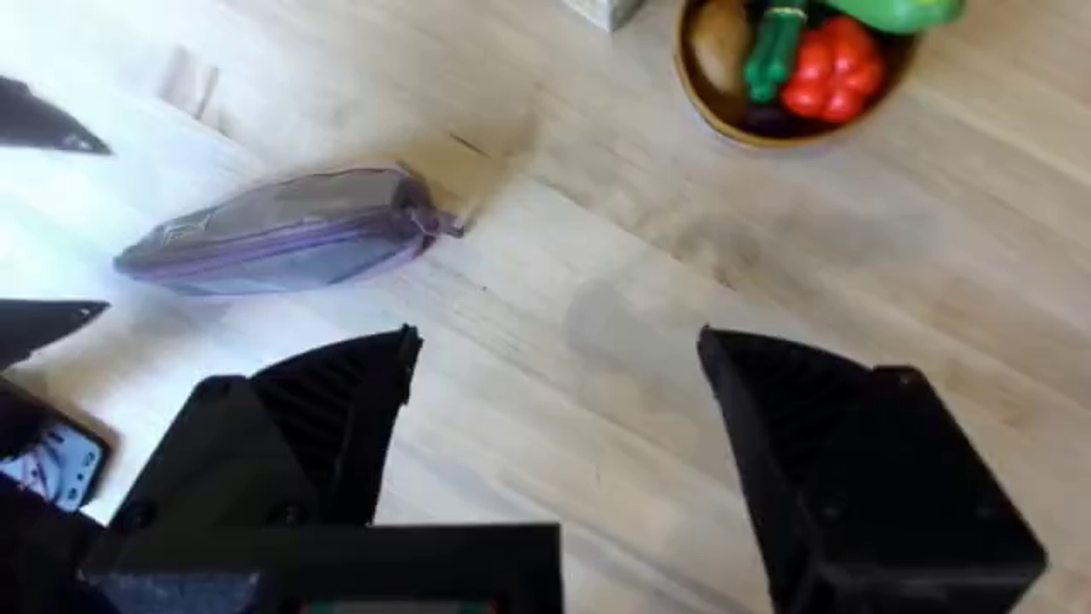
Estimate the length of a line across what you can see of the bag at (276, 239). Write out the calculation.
Actual size ~ 22.3 cm
Endpoints: (127, 274), (432, 203)
Apparent size = sqrt((432 - 127)**2 + (274 - 203)**2) = 313 px
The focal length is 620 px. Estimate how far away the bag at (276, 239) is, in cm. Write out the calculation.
Distance = focal length * actual size / apparent size = 620 * 22.3 / 313 = 44.2 cm
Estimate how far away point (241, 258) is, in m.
0.428
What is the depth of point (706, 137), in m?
0.465
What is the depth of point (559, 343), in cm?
49.4
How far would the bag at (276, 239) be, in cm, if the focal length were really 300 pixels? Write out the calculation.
Distance = focal length * actual size / apparent size = 300 * 22.3 / 313 = 21.4 cm
